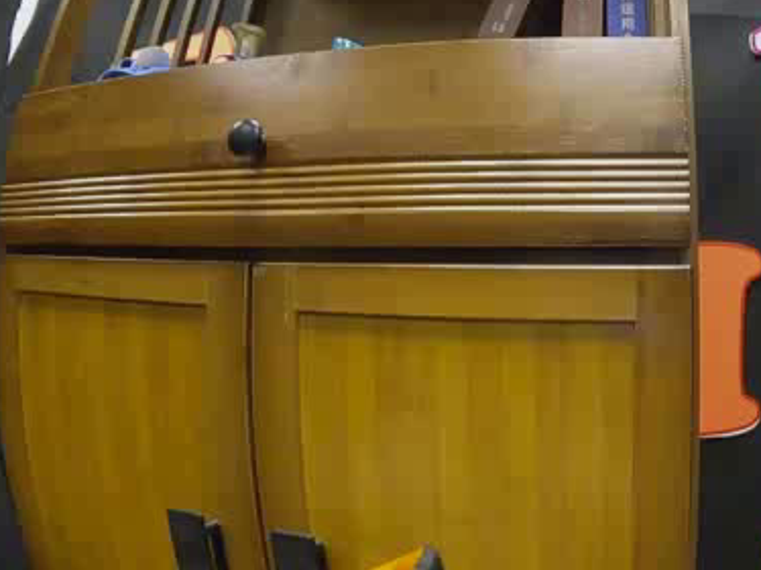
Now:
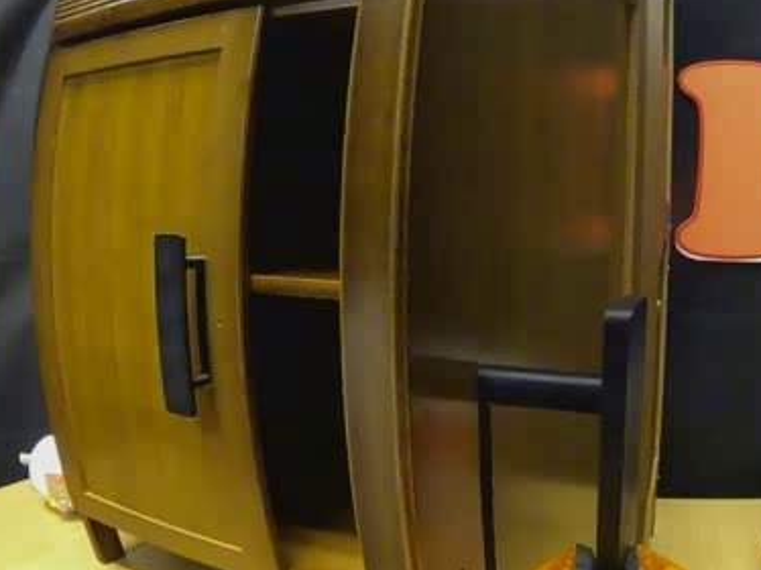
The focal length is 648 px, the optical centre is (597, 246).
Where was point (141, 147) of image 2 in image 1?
[123, 398]
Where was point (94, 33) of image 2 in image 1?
[49, 247]
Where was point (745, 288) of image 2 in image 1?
[721, 458]
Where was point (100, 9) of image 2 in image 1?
[53, 217]
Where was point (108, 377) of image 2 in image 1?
out of view
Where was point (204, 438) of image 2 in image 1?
out of view
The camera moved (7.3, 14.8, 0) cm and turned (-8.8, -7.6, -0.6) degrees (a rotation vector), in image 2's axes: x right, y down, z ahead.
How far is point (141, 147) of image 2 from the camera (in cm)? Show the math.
Match in image 1: (123, 398)
Lens distortion: too large to triangulate
Depth: about 42.1 cm
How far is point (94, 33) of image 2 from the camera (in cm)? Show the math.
Match in image 1: (49, 247)
Lens distortion: too large to triangulate
Depth: about 42.5 cm
